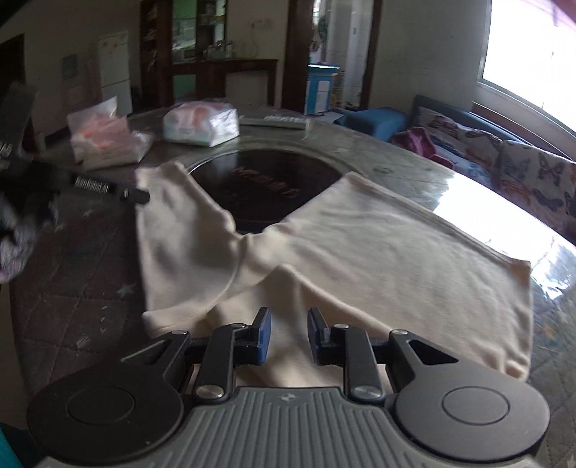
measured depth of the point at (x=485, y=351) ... 156 millimeters
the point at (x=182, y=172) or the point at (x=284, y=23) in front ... the point at (x=182, y=172)
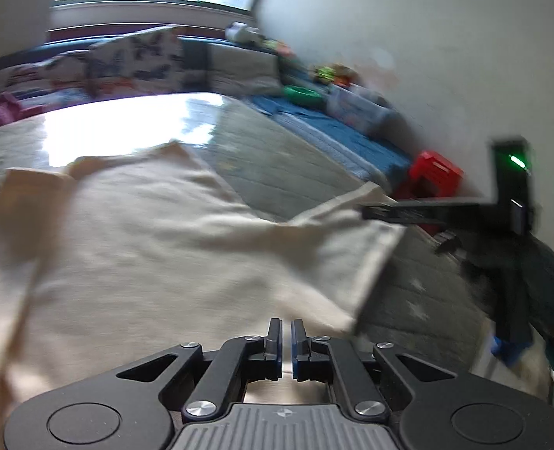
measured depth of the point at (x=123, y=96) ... 1388 millimeters
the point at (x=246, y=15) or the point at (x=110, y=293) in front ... the point at (x=110, y=293)
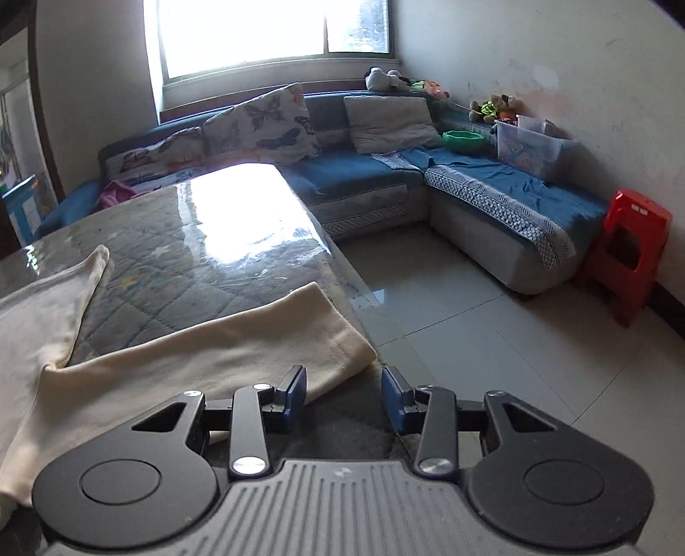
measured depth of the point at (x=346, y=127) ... 1813 millimeters
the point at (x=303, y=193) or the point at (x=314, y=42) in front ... the point at (x=303, y=193)
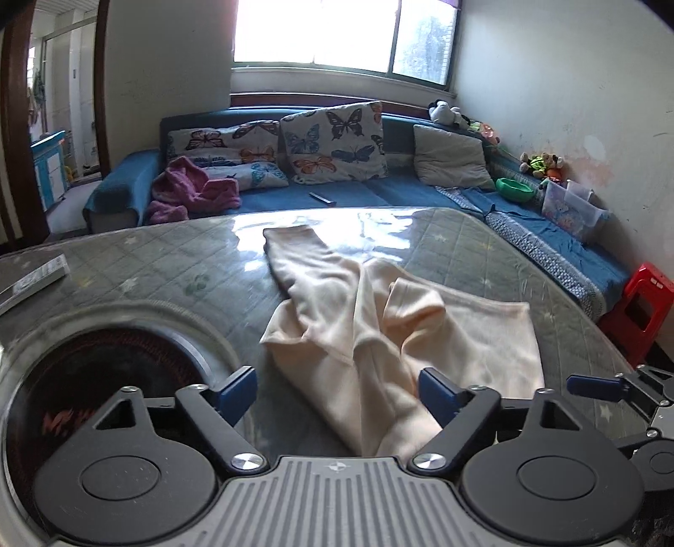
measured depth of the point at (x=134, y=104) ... 1225 millimeters
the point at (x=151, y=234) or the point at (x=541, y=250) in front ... the point at (x=151, y=234)
